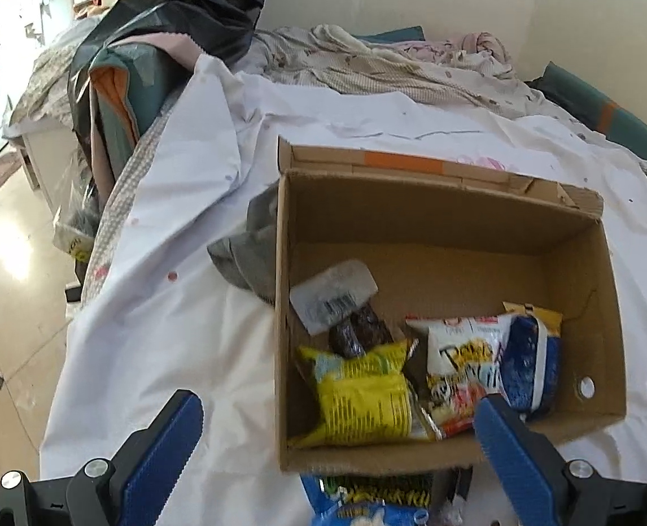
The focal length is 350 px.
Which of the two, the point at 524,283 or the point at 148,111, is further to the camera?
the point at 148,111

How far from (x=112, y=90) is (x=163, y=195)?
0.174 meters

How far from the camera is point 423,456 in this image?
0.185 meters

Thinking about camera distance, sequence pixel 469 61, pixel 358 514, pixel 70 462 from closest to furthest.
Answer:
pixel 358 514
pixel 70 462
pixel 469 61

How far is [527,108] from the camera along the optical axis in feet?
2.808

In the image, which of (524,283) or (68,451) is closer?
(68,451)

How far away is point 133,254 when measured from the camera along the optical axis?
0.328 meters

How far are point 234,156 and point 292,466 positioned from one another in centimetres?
40.8

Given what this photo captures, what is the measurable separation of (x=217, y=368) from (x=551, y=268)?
0.343 meters

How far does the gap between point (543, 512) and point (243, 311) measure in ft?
0.973

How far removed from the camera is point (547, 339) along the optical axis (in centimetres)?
25.3

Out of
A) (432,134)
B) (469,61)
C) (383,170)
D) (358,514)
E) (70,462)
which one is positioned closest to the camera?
(358,514)

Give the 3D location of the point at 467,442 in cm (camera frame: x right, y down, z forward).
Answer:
(10.3, 12.6, 20.8)

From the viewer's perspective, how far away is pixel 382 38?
1.350 meters

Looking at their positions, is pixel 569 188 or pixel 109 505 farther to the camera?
pixel 569 188

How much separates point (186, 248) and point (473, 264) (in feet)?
0.991

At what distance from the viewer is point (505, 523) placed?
0.196m

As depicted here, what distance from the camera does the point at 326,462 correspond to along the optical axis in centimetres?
17.2

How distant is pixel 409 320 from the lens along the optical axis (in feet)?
0.945

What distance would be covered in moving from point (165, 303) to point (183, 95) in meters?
0.318

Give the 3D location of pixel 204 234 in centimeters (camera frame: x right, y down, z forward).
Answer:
(-13.6, -3.5, 38.4)

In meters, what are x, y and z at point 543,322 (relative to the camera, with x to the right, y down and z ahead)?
(0.200, 0.050, 0.267)

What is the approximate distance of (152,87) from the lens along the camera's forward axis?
1.338ft
